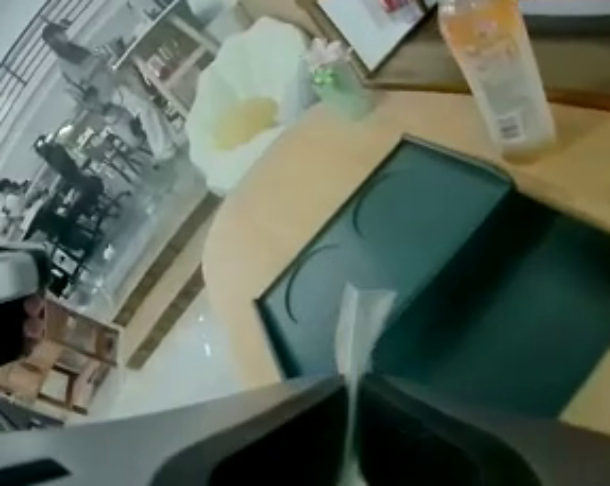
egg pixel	Not visible.
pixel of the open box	(536, 289)
